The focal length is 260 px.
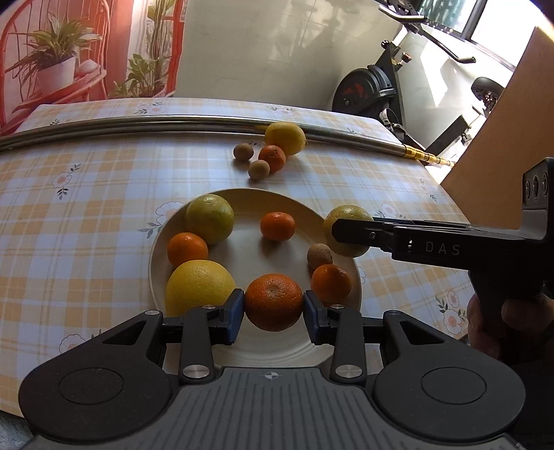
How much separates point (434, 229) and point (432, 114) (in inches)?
53.81

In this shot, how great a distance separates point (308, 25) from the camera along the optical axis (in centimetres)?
110.4

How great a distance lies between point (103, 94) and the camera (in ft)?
2.142

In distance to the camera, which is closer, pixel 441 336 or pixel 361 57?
pixel 441 336

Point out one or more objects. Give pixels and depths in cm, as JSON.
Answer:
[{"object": "tangerine", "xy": [274, 301], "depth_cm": 12.9}]

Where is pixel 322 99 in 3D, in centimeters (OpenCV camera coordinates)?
(34.0, -89.5, 153.2)

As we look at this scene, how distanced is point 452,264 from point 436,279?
245mm

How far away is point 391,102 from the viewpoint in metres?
1.031

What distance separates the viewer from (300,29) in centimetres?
112.1

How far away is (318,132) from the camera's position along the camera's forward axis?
0.435 meters

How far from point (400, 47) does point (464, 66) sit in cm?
34.2

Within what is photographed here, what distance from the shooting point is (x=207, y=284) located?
0.169 meters

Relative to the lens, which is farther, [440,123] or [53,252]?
[440,123]

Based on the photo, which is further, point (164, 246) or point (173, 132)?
point (173, 132)

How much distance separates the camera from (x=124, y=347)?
63mm

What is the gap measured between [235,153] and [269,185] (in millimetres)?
69

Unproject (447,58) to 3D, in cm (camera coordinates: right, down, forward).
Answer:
(91.0, -91.2, 86.3)

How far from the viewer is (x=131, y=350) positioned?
6.2 cm
